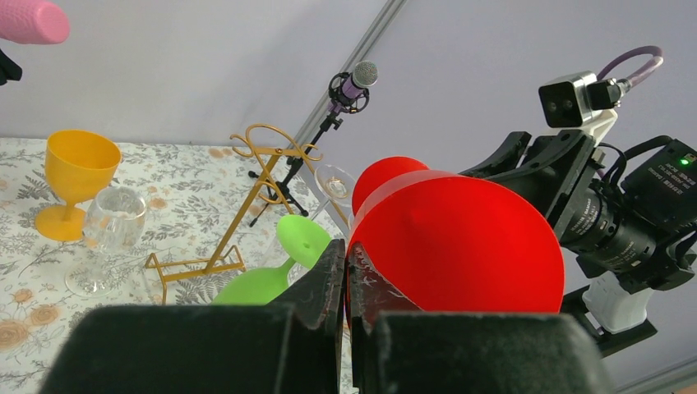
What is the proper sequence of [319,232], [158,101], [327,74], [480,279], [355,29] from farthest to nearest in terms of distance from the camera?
1. [327,74]
2. [355,29]
3. [158,101]
4. [319,232]
5. [480,279]

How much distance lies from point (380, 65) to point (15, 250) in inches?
34.42

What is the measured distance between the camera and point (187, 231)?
0.707 meters

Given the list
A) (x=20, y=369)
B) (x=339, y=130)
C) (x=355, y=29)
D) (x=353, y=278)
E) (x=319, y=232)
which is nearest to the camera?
(x=353, y=278)

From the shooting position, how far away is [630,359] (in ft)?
2.390

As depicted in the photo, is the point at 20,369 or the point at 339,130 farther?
the point at 339,130

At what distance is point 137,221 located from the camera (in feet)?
1.504

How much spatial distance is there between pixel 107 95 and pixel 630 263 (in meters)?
0.838

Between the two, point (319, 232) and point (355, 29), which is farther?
point (355, 29)

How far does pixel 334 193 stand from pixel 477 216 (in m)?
0.333

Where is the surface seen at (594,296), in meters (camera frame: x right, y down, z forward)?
(0.324, 0.128, 0.463)

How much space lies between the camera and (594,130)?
0.289 meters

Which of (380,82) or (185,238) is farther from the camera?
(380,82)

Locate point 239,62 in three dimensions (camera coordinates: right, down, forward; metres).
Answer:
(-0.251, -0.313, 0.797)

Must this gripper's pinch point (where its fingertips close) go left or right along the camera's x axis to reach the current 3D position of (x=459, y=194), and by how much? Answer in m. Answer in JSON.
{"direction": "right", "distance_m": 0.046}

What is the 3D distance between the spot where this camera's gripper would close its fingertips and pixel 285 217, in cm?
23.3

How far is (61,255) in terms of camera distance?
1.754 feet

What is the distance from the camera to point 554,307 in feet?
0.453

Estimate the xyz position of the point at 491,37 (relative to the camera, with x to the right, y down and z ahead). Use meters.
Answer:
(0.330, -0.382, 0.820)

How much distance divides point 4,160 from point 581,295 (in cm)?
93.3

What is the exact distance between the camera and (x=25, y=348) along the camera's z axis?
438 mm

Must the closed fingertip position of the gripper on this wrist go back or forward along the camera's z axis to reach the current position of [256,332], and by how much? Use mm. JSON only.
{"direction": "back", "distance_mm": 117}

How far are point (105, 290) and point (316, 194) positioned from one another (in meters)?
0.636

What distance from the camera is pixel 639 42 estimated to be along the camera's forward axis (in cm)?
67.0

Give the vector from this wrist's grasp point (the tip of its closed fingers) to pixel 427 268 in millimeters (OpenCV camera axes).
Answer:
(35, 10, 0)

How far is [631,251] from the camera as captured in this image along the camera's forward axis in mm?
303

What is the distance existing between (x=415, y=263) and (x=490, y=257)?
0.030 meters
